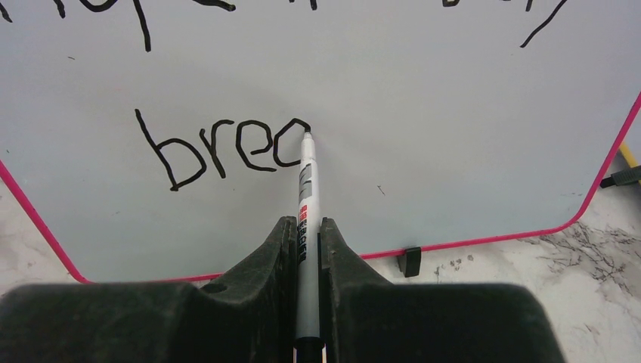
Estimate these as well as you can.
the marker @ column 306, row 190 camera distance (cm): 15.8
camera-to-spot at pixel column 382, row 145 distance (cm): 21.6
the spot at pixel column 329, row 100 / the marker @ column 306, row 190 distance (cm): 6.5
